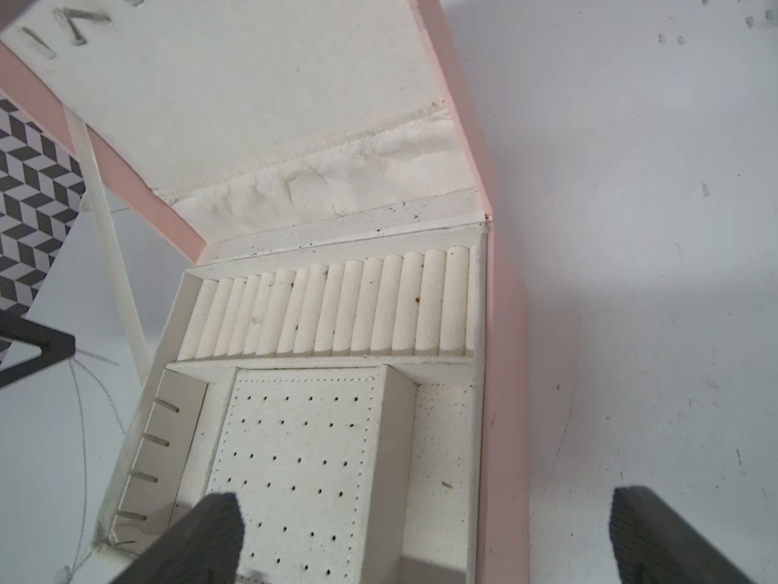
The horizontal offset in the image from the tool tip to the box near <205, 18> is 9.1 cm to the left.
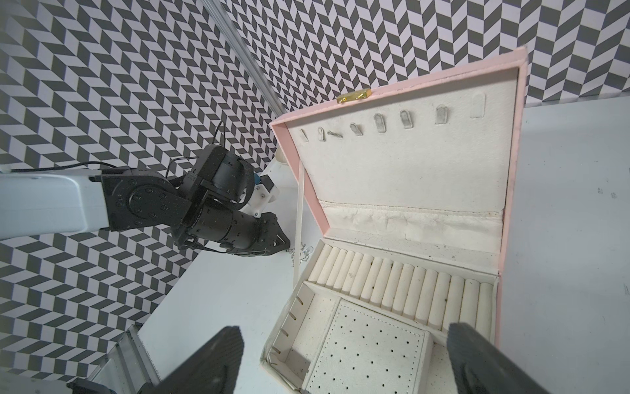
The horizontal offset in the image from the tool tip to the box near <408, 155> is 7.4 cm to the right.
